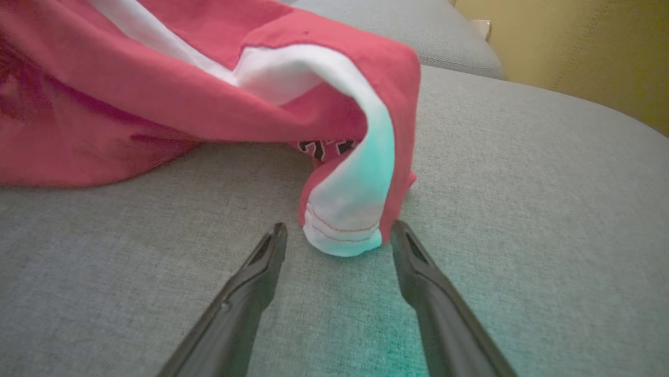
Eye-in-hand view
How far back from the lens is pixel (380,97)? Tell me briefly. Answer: The photo places pixel (380,97) at a depth of 8.7 cm.
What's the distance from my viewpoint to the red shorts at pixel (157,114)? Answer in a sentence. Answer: The distance between the lens and the red shorts at pixel (157,114) is 11.5 cm.
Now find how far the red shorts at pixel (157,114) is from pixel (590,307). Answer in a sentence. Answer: The Euclidean distance from pixel (590,307) to the red shorts at pixel (157,114) measures 22.5 cm.
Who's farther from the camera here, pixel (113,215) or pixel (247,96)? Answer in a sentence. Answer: In this photo, of pixel (113,215) and pixel (247,96), the more distant one is pixel (113,215).
